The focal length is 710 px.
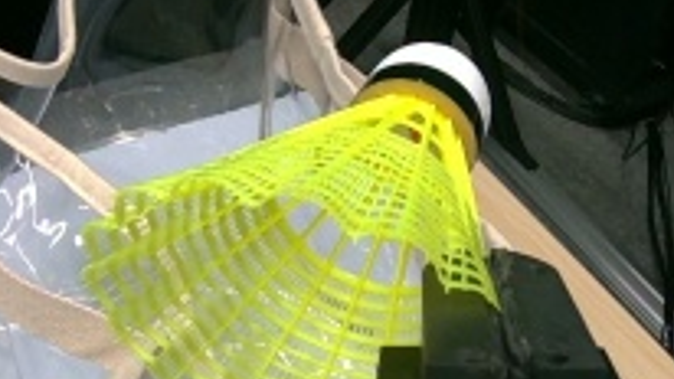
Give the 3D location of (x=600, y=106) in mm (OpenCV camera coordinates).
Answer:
(611, -194, 1615)

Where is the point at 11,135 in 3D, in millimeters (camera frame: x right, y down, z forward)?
(-109, -17, 260)

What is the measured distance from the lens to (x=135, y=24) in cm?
36.1

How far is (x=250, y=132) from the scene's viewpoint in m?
0.547

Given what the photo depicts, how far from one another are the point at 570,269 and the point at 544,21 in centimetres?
129.7

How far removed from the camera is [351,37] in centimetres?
154.1

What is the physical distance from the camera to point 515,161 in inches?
59.21

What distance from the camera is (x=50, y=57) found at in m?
0.307

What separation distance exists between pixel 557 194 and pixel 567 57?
391mm

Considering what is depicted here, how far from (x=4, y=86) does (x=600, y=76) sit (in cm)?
154.2

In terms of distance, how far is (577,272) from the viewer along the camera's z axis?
19.71 inches

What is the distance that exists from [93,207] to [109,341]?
46 millimetres

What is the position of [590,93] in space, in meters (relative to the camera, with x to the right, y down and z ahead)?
(0.602, -0.229, 1.656)

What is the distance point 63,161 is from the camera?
0.844 feet

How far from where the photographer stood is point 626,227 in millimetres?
1409

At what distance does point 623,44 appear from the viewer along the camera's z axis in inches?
61.00
